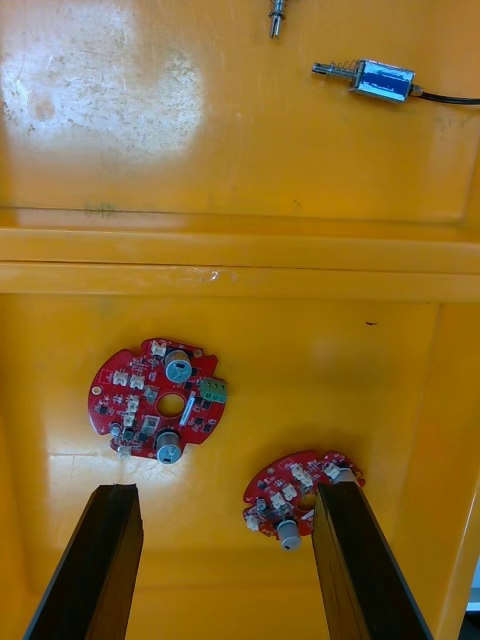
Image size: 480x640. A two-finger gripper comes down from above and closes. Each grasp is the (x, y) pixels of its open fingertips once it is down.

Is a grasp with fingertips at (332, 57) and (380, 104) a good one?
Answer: No

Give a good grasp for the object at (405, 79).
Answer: [[347, 116], [366, 43]]

